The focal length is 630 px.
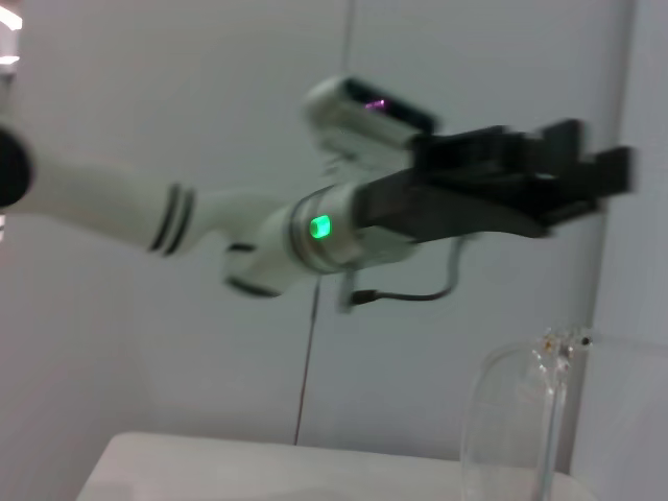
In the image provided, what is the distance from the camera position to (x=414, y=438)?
844mm

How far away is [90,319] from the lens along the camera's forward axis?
78.4 cm

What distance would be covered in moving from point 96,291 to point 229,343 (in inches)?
6.82

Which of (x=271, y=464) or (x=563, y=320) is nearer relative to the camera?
(x=271, y=464)

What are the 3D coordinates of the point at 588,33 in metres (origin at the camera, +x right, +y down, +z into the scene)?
(0.313, -0.277, 0.807)

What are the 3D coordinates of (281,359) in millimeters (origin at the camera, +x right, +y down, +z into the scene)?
(-77, 138, 814)

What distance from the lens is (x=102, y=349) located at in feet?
2.591

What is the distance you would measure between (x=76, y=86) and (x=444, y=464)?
0.653 m

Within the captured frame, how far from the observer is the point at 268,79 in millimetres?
771

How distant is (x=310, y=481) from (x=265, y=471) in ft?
0.170

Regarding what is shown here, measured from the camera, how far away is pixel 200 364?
31.66 inches

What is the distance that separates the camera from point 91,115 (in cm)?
75.3

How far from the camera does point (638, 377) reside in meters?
0.723

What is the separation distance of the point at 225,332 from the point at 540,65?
522mm

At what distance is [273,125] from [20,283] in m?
0.362

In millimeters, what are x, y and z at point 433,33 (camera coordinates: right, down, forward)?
(115, -272, 790)

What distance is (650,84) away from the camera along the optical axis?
749 millimetres

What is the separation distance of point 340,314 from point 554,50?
43.1 cm

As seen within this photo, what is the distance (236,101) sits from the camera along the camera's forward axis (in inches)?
30.28
